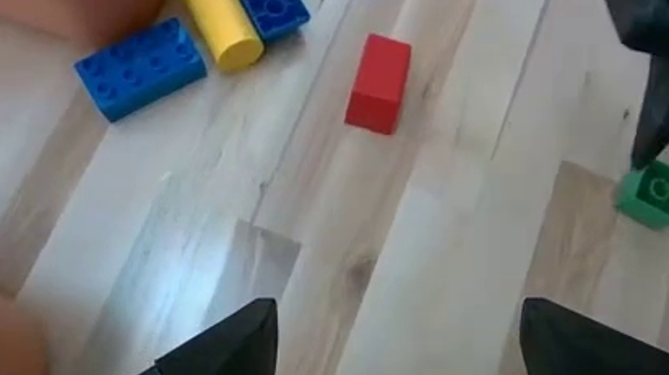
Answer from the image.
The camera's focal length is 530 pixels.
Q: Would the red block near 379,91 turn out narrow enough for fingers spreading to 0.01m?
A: no
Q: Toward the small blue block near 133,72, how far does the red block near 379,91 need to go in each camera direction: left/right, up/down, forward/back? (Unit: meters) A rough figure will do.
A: left 0.14m, up 0.01m and back 0.01m
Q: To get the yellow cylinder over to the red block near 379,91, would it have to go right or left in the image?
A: right
